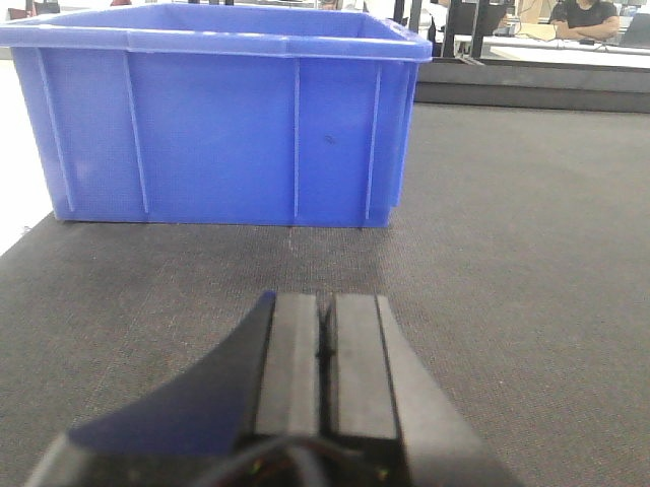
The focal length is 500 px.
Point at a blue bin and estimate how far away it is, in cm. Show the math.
Pixel: (177, 114)
Opposite edges: (29, 110), (409, 118)
Size in the image = √((409 − 29)² + (118 − 110)²) = 380 px
Real size ≈ 31.2 cm
Depth = focal length × real size / size in the image = 500 × 31.2 / 380 = 41.1 cm
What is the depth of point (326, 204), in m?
0.461
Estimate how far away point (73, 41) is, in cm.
37.2
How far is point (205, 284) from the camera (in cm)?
37.3
